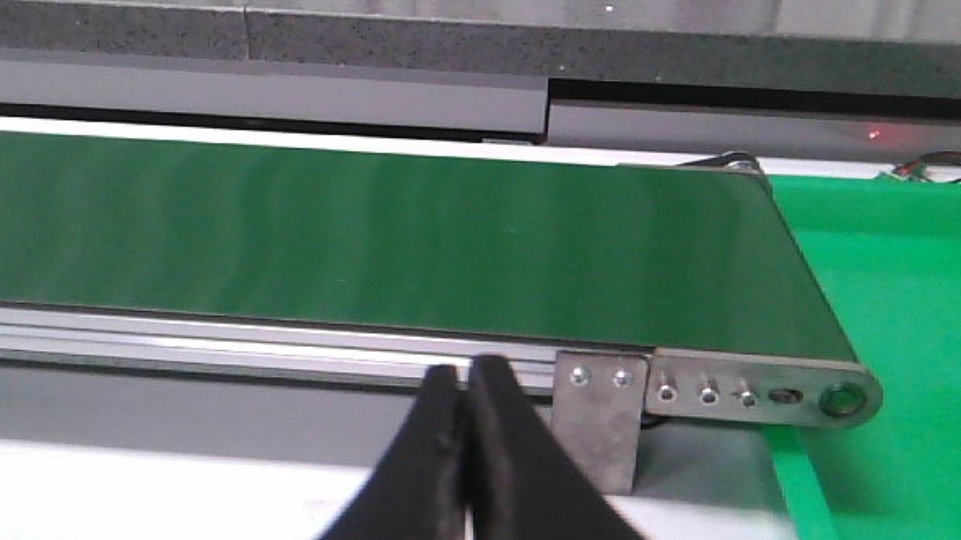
Imagine looking back at the camera from the far side of the scene. Would the metal bracket at (x=758, y=392) be on your left or right compared to the green belt at (x=353, y=239)?
Options: left | right
Answer: left
After turning the image 90 degrees clockwise, is the green belt at (x=353, y=239) below or above the metal bracket at (x=758, y=392)?
Options: below | above
Answer: above
